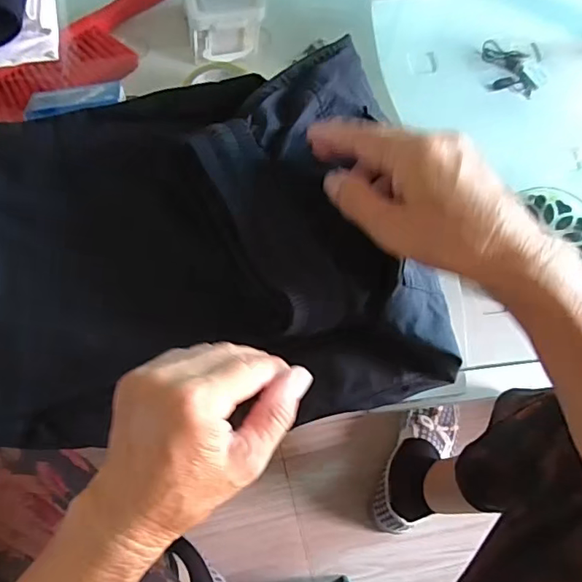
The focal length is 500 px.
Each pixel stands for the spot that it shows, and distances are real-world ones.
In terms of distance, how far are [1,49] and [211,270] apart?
276 mm

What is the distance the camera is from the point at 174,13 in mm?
712

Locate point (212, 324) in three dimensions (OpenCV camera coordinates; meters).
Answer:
(-0.067, 0.030, 0.405)

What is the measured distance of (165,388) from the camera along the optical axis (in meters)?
0.231

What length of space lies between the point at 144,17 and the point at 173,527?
2.267 ft

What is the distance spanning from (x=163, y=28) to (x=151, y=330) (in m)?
0.508

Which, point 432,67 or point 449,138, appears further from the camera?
point 432,67

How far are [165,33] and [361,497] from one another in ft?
2.441

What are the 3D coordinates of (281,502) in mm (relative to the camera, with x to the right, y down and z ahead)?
(-18, 331, 744)

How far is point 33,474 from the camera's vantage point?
0.360 m

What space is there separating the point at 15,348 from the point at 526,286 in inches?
12.81

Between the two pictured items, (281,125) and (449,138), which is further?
(281,125)

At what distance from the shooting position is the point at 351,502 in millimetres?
786

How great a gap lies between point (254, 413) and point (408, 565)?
2.027 feet

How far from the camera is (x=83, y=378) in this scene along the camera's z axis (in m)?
0.349

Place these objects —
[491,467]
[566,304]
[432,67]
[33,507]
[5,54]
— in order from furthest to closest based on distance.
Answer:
[432,67] → [491,467] → [5,54] → [33,507] → [566,304]

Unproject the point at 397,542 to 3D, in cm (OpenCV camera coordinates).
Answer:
(15.7, 39.0, 75.5)

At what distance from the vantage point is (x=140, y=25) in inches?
27.39

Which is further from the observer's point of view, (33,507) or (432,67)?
(432,67)

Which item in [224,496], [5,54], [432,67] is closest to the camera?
[224,496]

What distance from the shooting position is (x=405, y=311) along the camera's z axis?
350 mm

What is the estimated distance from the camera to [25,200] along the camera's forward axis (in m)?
0.368

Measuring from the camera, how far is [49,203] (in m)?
0.375
